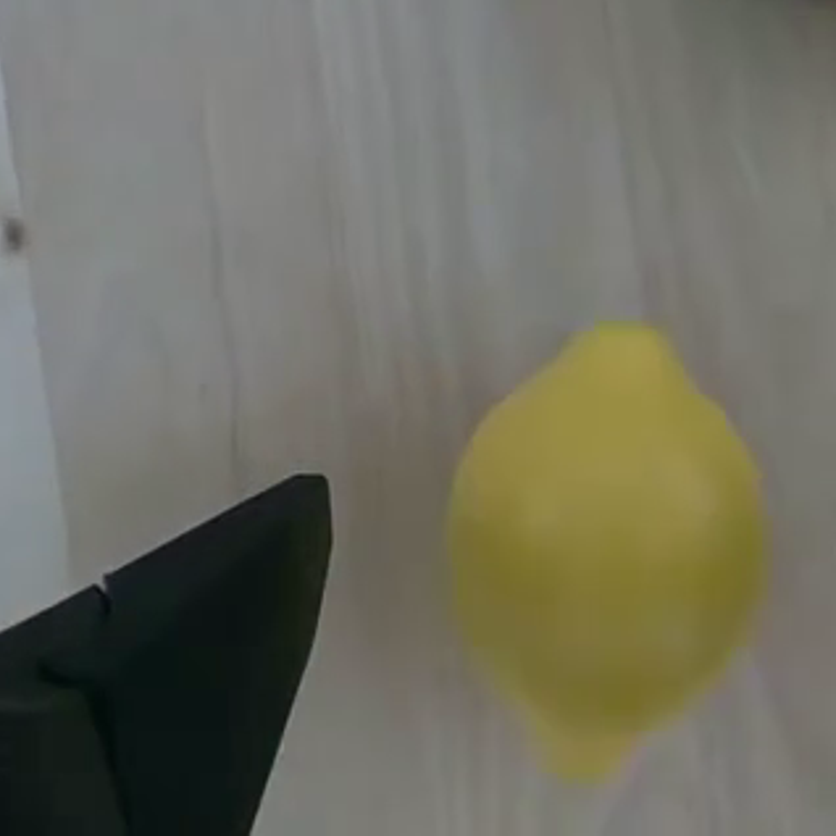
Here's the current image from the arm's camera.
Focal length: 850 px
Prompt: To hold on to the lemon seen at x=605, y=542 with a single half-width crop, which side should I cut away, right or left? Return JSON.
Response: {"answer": "left"}

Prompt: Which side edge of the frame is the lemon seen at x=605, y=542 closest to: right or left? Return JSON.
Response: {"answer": "right"}

